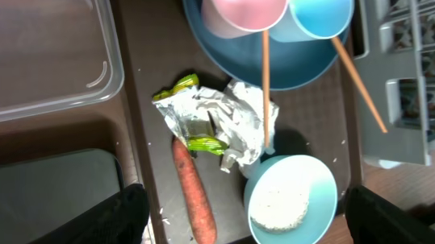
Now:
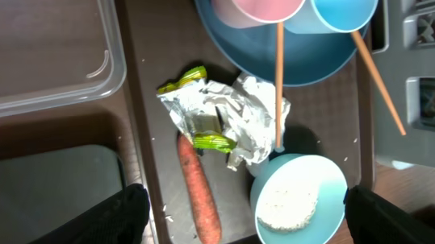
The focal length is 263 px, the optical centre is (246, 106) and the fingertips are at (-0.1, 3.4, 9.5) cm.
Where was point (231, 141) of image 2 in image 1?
[223, 143]
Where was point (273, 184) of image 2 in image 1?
[264, 183]
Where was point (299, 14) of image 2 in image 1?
[282, 24]
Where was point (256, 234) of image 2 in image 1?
[250, 235]
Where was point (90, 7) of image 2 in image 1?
[90, 23]
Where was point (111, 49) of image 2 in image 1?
[111, 59]
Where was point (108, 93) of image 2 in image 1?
[106, 97]
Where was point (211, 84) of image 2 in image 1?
[203, 90]
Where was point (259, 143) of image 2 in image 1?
[250, 145]
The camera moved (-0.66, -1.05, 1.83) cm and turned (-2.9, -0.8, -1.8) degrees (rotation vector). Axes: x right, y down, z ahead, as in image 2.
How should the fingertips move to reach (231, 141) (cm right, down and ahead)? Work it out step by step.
Match in image 1: (223, 143)
Lens distortion: small
Without the rotation = (223, 143) rotated by (2.9, 0.8, 1.8) degrees = (226, 129)
Shift in y = 129 − 141 = -12 px
Pixels from centre = 129 − 106 = 23 px
Depth = (focal length × move down − pixels from centre × move ahead) ÷ shift = (263 × (-1.05) − 23 × 1.83) ÷ (-12) = (-276.15 − 42.09) ÷ (-12) = -318.24 ÷ (-12) = 26.5 cm
Right of the camera = (x − centre x) × depth ÷ focal length = (231 − 246) × 26.5 ÷ 263 = -1.5 cm
Down from the camera = (y − centre y) × depth ÷ focal length = (141 − 106) × 26.5 ÷ 263 = 3.5 cm
From the fingertips = (right, down, depth) − fingertips = (-1.5, 3.5, 26.5) − (-0.1, 3.4, 9.5) = (-1.4, 0.1, 17.0) cm
Between the fingers? no
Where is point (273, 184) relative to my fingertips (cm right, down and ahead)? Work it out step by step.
Match in image 1: (264, 183)
Lens distortion: small, but the shift is too small to rely on once the turn is undone
Depth by eye ≈ 31.2 cm
Right of the camera = (x − centre x) × depth ÷ focal length = (273 − 246) × 31.2 ÷ 263 = 3.2 cm
Down from the camera = (y − centre y) × depth ÷ focal length = (184 − 106) × 31.2 ÷ 263 = 9.3 cm
From the fingertips = (right, down, depth) − fingertips = (3.2, 9.3, 31.2) − (-0.1, 3.4, 9.5) = (3.3, 5.9, 21.7) cm
Between the fingers? no
